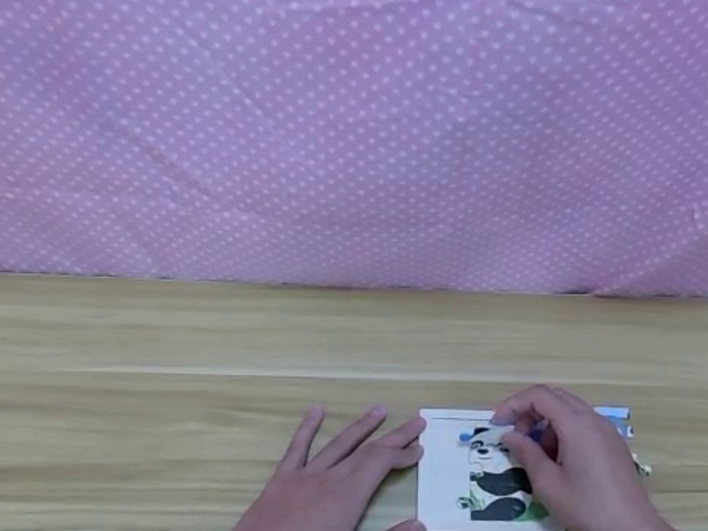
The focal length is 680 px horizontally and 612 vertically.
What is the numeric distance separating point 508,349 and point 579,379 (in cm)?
6.7

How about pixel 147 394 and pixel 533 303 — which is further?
pixel 533 303

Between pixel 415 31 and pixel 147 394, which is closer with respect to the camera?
pixel 415 31

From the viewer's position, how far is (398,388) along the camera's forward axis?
1.851 feet

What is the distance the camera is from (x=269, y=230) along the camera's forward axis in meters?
0.569

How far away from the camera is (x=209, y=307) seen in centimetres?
62.4

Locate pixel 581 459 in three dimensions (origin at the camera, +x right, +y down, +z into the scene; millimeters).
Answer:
(153, 146, 437)

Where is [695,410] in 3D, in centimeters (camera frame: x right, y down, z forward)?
(28.6, 13.5, 53.2)

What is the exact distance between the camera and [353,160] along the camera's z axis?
495mm

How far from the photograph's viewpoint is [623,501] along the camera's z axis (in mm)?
415

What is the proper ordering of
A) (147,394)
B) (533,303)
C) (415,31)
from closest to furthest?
(415,31) < (147,394) < (533,303)

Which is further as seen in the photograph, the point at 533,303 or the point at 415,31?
the point at 533,303

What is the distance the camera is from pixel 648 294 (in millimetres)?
624

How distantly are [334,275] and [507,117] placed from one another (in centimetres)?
24.3

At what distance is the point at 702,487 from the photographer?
19.04 inches

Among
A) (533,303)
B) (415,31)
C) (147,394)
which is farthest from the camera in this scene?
(533,303)

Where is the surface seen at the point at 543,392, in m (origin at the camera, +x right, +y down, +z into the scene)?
(0.138, 0.103, 0.479)

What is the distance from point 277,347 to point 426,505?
0.196 metres

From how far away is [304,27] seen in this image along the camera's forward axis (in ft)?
1.463

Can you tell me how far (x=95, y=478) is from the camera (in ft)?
1.696

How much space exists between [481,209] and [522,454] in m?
0.208

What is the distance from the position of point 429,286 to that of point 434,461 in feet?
0.623

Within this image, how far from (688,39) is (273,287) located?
0.409m
